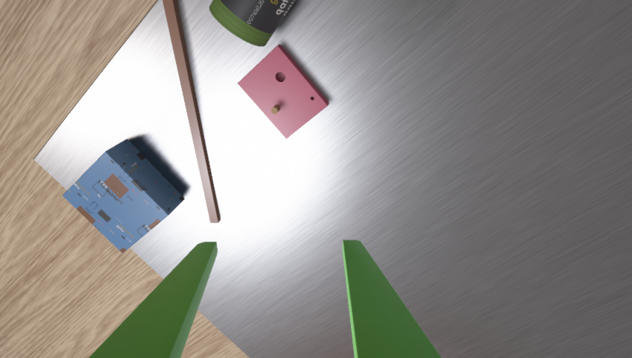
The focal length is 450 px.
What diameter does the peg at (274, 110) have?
approximately 0.7 cm
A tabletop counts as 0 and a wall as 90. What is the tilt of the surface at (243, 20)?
approximately 16 deg
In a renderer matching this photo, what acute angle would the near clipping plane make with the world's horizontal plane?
approximately 27 deg
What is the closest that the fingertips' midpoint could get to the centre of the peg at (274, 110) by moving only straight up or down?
approximately 11.7 cm
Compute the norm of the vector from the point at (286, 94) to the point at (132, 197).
approximately 21.8 cm
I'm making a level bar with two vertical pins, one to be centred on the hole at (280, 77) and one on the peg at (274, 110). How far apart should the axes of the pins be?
approximately 3.3 cm
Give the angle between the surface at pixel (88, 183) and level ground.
approximately 0 deg
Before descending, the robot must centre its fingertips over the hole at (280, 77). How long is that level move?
approximately 9.9 cm
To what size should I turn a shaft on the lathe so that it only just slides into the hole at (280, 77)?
approximately 1.1 cm
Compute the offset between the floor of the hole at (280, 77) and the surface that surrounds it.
approximately 0.7 cm
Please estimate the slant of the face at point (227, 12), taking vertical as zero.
approximately 77 deg
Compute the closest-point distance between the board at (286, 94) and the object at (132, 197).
approximately 16.0 cm
